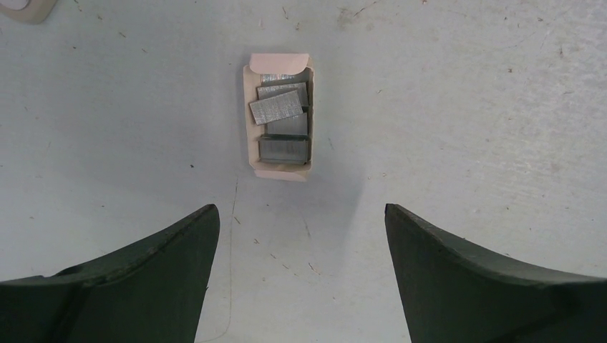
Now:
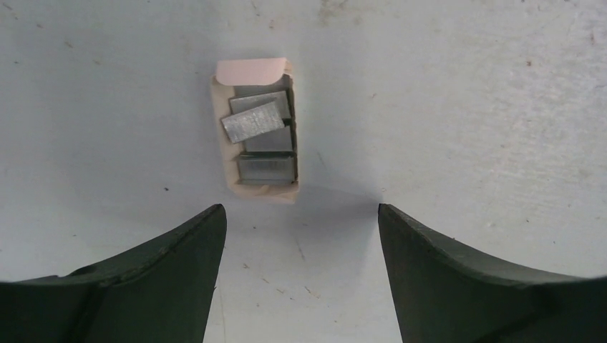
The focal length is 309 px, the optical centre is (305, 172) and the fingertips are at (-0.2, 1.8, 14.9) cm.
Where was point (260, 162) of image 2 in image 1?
[278, 143]
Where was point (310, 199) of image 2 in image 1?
[319, 179]
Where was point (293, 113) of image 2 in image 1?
[310, 102]
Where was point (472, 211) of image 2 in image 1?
[459, 198]
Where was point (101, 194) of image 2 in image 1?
[132, 169]
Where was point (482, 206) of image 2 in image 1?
[468, 193]
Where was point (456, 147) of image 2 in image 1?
[447, 139]
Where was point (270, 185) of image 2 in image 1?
[286, 164]
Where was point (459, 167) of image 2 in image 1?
[450, 157]
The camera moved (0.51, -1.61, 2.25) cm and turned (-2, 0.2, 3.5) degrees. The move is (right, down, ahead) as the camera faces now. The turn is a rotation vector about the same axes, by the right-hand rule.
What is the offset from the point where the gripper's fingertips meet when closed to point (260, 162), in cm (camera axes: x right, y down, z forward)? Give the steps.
In image 1: (278, 143)
Lens distortion: small
Without the rotation = (278, 143) rotated by (2, -0.2, -3.5) degrees = (275, 134)
Disparity in y = 134 - 162 = -28 px
Pixels from centre = 134 - 172 = -38 px
Depth = (focal length · move down - pixels from centre · move ahead) / disparity = (309 · (-1.61) - (-38) · 2.25) / (-28) = (-497.49 - (-85.5)) / (-28) = -411.99 / (-28) = 14.7 cm
Right of the camera = (x - centre x) · depth / focal length = (260 - 305) · 14.7 / 309 = -2.1 cm
Down from the camera = (y - centre y) · depth / focal length = (162 - 172) · 14.7 / 309 = -0.5 cm
From the fingertips = (right, down, depth) - fingertips = (-2.1, -0.5, 14.7) - (-0.2, 1.8, 14.9) = (-1.9, -2.3, -0.2) cm
Would the fingertips close on that exact spot? no
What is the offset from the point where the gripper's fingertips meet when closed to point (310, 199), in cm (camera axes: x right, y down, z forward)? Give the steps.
In image 1: (319, 179)
Lens distortion: small
Without the rotation = (319, 179) rotated by (2, -0.2, -3.5) degrees = (318, 167)
Disparity in y = 167 - 199 = -32 px
Pixels from centre = 167 - 172 = -5 px
Depth = (focal length · move down - pixels from centre · move ahead) / disparity = (309 · (-1.61) - (-5) · 2.25) / (-32) = (-497.49 - (-11.25)) / (-32) = -486.24 / (-32) = 15.2 cm
Right of the camera = (x - centre x) · depth / focal length = (310 - 305) · 15.2 / 309 = 0.2 cm
Down from the camera = (y - centre y) · depth / focal length = (199 - 172) · 15.2 / 309 = 1.3 cm
From the fingertips = (right, down, depth) - fingertips = (0.2, 1.3, 15.2) - (-0.2, 1.8, 14.9) = (0.4, -0.5, 0.3) cm
Would the fingertips close on that exact spot? maybe
